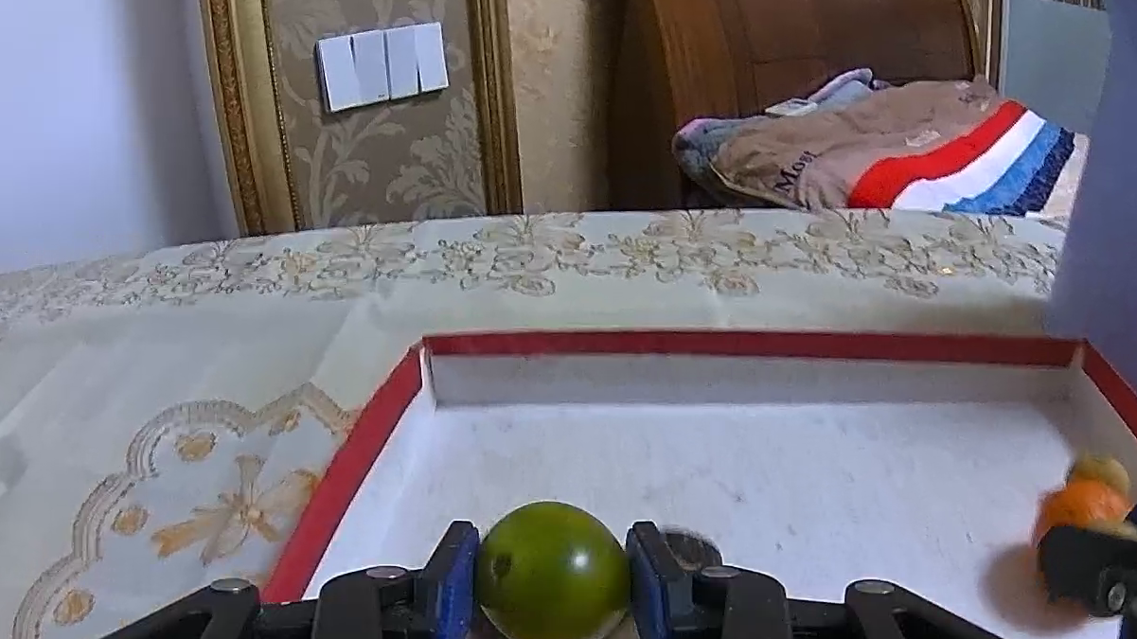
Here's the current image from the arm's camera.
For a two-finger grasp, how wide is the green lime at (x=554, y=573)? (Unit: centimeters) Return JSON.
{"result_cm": 3.3}

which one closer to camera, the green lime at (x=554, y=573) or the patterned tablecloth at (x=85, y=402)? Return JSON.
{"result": "green lime"}

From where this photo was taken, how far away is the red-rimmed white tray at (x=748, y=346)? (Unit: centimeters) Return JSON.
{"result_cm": 29.9}

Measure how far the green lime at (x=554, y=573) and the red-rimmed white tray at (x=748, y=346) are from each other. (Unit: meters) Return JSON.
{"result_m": 0.191}

